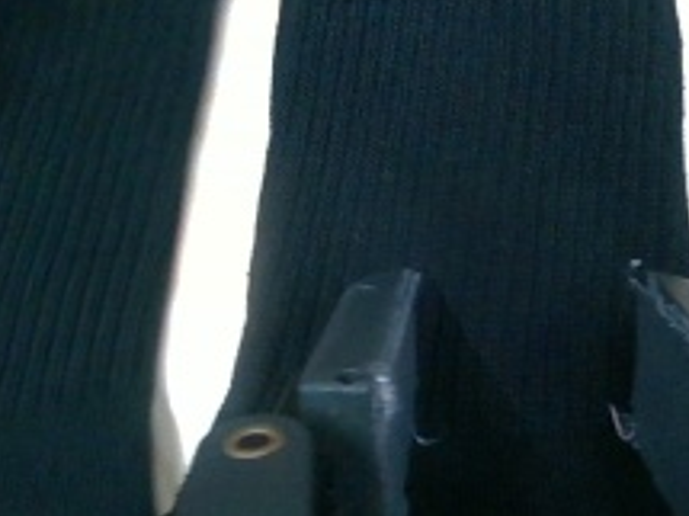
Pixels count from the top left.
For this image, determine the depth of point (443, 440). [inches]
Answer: I'd say 4 inches.
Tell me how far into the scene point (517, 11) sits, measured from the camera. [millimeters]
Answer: I'd estimate 110 millimeters.
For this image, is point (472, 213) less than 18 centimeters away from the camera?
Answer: yes
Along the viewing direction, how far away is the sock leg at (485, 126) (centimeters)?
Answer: Approximately 10 centimeters.
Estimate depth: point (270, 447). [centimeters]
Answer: About 7 centimeters.
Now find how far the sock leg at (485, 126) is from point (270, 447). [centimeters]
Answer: Straight line: 6 centimeters.
